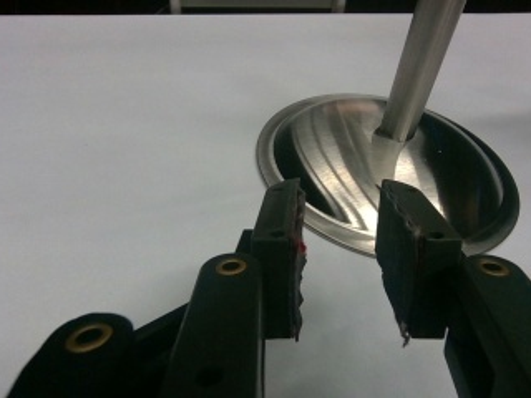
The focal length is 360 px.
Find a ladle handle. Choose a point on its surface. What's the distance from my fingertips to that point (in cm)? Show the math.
Where the fingertips would meet: at (339, 205), depth ≈ 11.2 cm
Ladle handle: at (422, 45), depth ≈ 15.7 cm
Ahead = object depth − fingertip depth = 15.7 − 11.2 = 4.5 cm
Right of the fingertips ≈ 4.1 cm
Down from the fingertips ≈ -6.9 cm
Straight-line distance = √(ahead² + right² + down²) = √(4.5² + 4.1² + (-6.9)²) = 9.2 cm
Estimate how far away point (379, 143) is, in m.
0.189
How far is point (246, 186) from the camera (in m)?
0.178
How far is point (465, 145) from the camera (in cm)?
21.3
